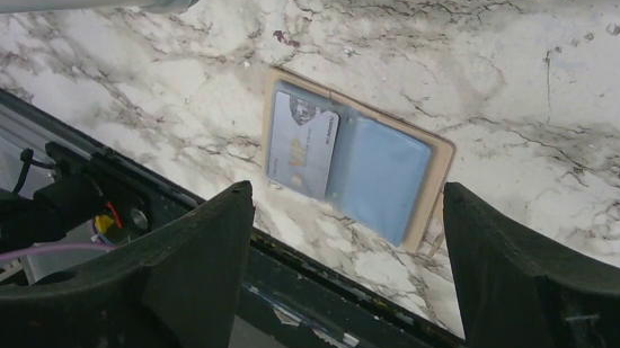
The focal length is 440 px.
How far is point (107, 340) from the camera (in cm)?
6.4
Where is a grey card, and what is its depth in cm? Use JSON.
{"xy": [300, 140], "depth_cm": 35.1}
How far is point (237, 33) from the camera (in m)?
0.360
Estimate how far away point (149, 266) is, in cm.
7.9
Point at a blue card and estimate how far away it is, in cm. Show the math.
Location: (384, 177)
Edges: (339, 167), (419, 193)
Size in the image = √((419 − 339)² + (193 − 167)²) = 84 px
Physical size ≈ 6.7 cm
Distance = focal length × physical size / size in the image = 440 × 6.7 / 84 = 35.1 cm
